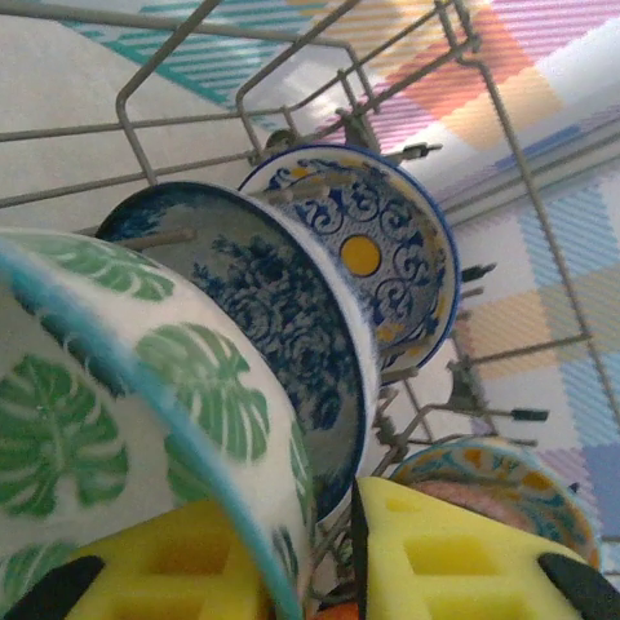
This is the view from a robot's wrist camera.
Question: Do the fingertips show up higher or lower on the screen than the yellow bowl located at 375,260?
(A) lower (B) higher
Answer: A

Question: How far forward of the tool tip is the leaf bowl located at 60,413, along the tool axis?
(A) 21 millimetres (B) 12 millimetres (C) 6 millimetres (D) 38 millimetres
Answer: D

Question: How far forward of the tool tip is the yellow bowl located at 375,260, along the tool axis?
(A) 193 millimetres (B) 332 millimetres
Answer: A

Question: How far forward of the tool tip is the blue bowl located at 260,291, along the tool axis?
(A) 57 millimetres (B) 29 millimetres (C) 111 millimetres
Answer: C

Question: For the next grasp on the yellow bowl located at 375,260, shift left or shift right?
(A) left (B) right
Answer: B

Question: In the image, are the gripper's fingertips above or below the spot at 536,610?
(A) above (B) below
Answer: A

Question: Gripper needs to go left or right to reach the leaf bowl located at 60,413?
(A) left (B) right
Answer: A

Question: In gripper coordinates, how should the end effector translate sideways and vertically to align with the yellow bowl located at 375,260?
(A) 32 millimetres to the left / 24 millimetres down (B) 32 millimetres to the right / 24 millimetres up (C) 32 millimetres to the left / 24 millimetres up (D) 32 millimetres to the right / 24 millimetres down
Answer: D

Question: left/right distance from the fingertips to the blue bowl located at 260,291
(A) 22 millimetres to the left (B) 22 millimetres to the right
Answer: A

